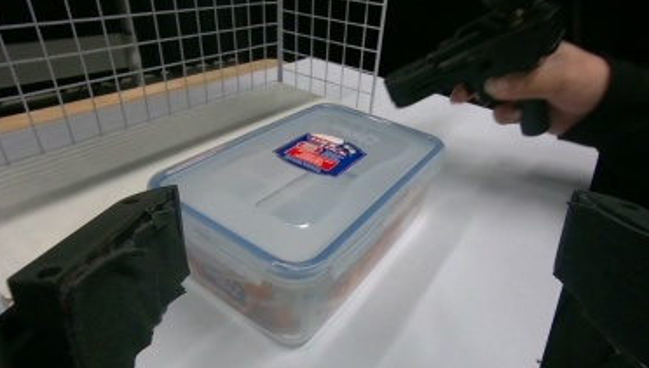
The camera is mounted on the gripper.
[INFO] the box seen at <300, 210> z distance from camera: 21.0 cm
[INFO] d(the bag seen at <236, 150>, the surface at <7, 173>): not visible
[INFO] lens-to-surface at <358, 286> distance: 25.4 cm
